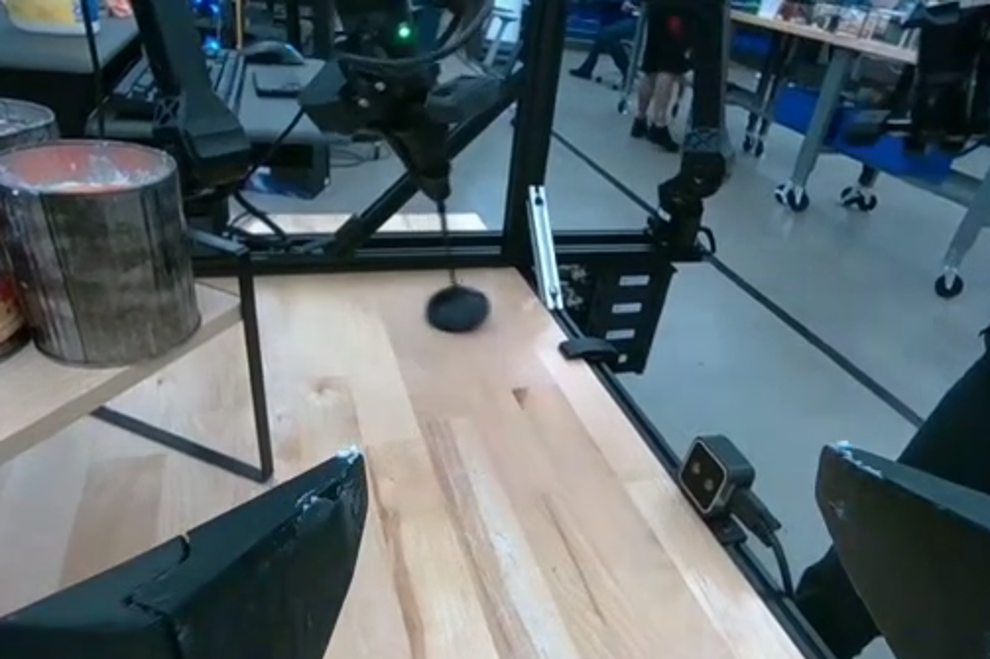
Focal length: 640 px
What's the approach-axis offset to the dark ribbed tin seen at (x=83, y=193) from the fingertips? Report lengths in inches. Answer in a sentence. Along the gripper's pointing direction, the dark ribbed tin seen at (x=83, y=193) lies ahead of the fingertips by 7.0 inches.
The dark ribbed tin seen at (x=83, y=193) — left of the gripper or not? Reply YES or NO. YES.
